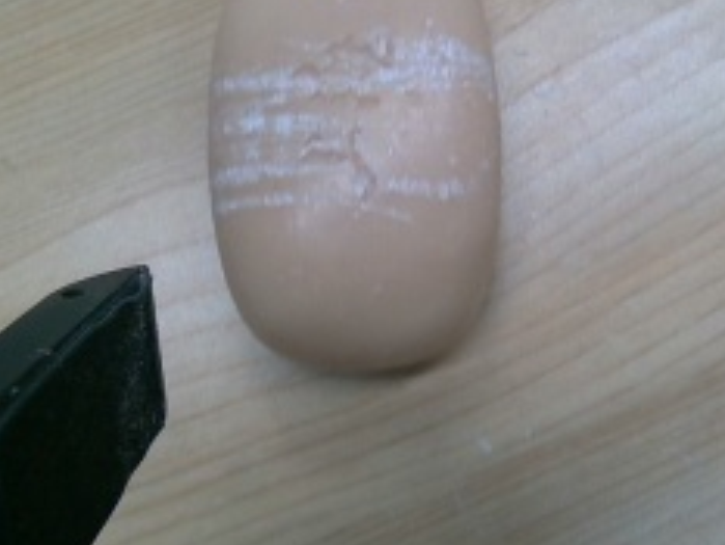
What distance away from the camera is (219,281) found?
155 millimetres

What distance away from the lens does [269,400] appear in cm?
15.1

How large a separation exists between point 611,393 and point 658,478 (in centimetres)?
2.0

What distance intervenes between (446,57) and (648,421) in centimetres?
8.6

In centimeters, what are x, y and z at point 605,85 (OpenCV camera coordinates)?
(5.4, -4.1, 14.6)

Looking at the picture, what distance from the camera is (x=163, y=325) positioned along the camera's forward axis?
6.12 inches

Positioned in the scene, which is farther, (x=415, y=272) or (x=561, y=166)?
(x=561, y=166)

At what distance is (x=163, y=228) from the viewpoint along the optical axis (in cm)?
15.7

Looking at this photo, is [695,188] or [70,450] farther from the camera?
[695,188]

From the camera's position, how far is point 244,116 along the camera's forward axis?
130 mm

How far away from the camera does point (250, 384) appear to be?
0.152 metres

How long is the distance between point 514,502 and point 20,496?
0.341ft

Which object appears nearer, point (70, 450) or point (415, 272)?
point (70, 450)

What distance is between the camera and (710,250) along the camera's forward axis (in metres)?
0.140

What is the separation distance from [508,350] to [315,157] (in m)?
0.058

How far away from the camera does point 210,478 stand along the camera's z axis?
15.1 cm

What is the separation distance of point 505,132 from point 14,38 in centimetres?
11.9

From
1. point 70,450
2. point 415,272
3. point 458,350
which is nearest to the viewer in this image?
point 70,450

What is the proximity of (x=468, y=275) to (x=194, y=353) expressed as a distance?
6.6 cm

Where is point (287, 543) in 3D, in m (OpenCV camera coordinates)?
(-0.016, 0.059, 0.148)

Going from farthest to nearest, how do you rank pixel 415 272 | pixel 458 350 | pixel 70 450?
pixel 458 350 → pixel 415 272 → pixel 70 450

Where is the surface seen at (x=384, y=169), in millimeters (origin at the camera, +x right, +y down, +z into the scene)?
(4, -19, 124)

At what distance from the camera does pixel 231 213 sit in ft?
0.429
